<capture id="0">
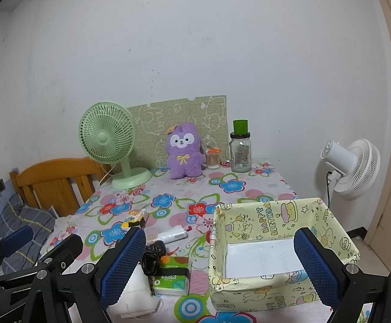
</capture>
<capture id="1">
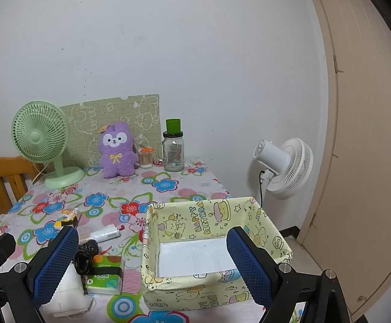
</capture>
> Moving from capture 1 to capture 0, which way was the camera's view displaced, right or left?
left
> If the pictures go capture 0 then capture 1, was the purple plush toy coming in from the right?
yes
